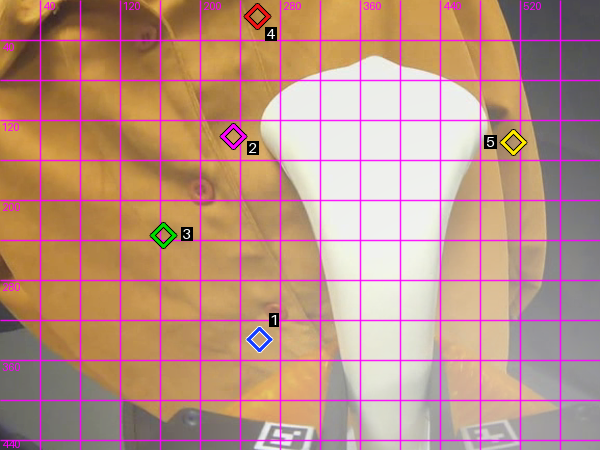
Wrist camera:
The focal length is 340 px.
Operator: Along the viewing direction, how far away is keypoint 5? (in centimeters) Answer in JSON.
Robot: {"result_cm": 20.5}
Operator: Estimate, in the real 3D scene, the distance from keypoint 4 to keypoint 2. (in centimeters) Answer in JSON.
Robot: {"result_cm": 7.6}
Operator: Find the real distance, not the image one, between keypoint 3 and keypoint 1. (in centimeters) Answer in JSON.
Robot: {"result_cm": 10.6}
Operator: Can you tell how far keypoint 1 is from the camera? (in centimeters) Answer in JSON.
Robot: {"result_cm": 23.4}
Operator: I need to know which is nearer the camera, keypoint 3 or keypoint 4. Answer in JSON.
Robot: {"result": "keypoint 4"}
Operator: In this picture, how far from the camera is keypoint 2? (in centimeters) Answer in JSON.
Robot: {"result_cm": 17.5}
